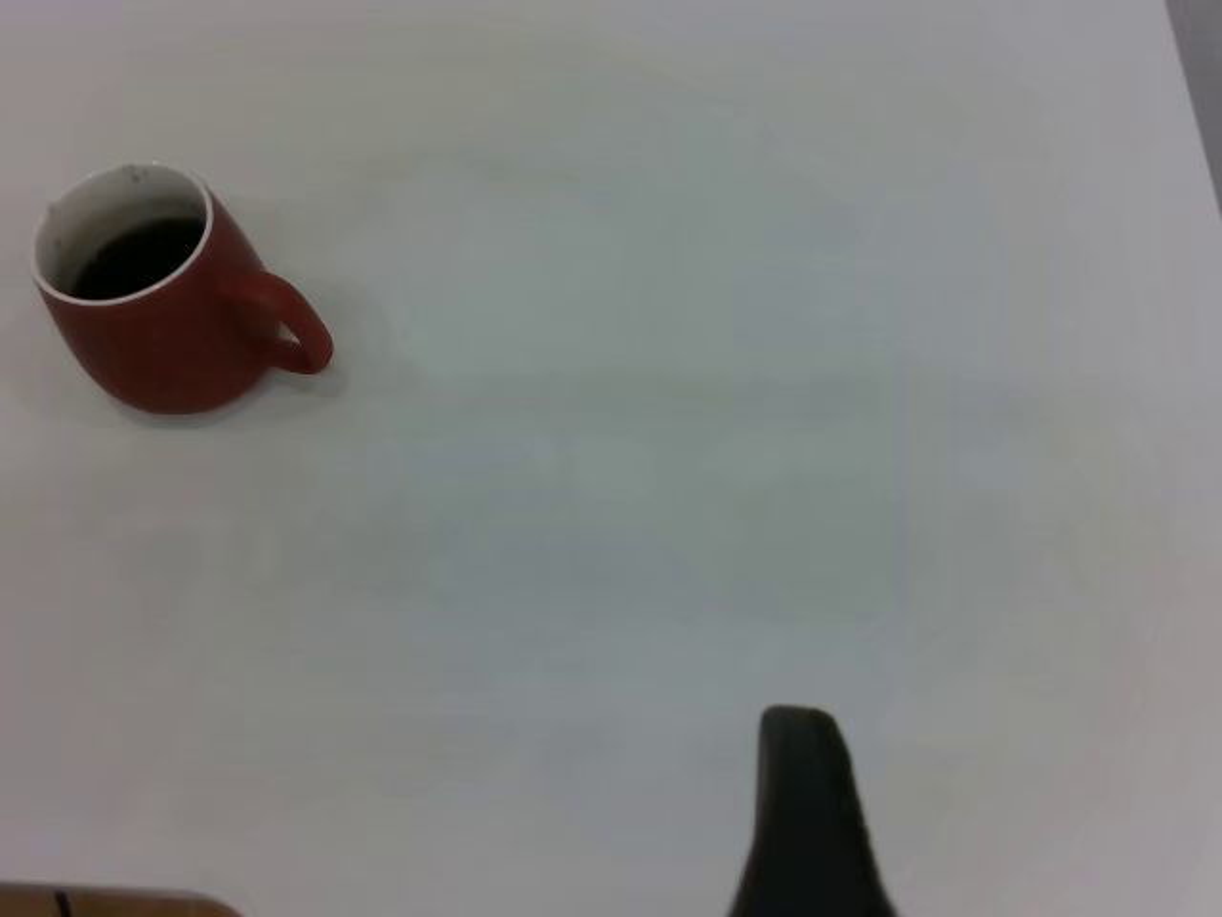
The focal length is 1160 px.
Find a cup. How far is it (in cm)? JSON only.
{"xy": [163, 323], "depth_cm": 51.1}
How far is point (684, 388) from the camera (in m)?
0.573
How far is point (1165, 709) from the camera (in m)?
0.492
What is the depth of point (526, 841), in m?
0.470
